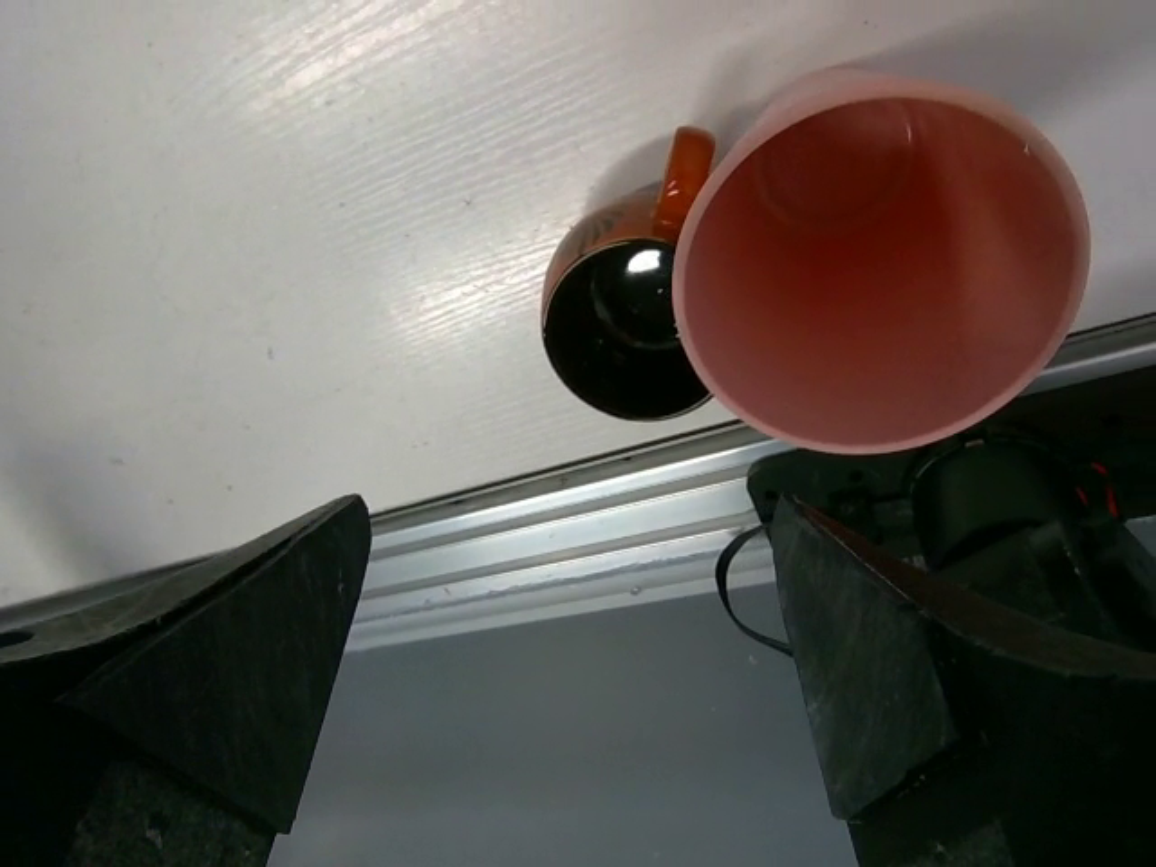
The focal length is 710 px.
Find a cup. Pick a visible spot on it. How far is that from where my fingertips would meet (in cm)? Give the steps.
Where the fingertips would meet: pixel (566, 517), depth ≈ 14.9 cm
Cup: pixel (893, 226), depth ≈ 24.1 cm
Forward = object depth − fingertip depth = 24.1 − 14.9 = 9.2 cm
Right of the fingertips ≈ 10.8 cm
Down from the fingertips ≈ -8.8 cm
Straight-line distance = √(forward² + right² + down²) = √(9.2² + 10.8² + (-8.8)²) = 16.7 cm
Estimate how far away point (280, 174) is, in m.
0.31
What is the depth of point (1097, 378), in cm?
28.5
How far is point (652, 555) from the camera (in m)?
0.39
